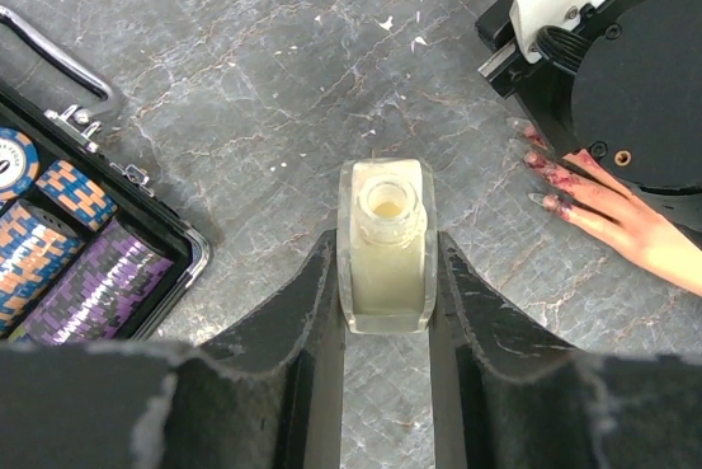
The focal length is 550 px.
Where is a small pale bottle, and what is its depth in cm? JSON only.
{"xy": [387, 231], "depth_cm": 11.7}
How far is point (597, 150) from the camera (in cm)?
15.1
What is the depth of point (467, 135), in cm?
37.0
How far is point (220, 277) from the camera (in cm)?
32.9
